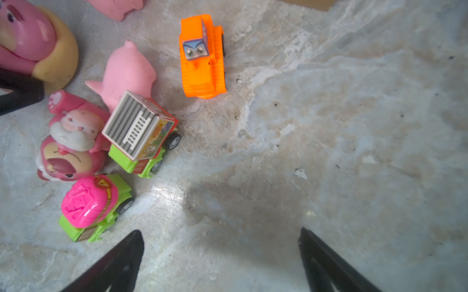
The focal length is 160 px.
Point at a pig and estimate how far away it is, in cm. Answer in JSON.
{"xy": [129, 73], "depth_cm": 10.6}
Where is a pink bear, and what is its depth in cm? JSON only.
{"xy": [77, 126], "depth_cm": 9.6}
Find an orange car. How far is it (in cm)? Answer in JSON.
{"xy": [202, 37], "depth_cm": 8.8}
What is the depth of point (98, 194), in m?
0.102
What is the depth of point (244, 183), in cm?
11.9
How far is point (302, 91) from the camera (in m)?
0.112
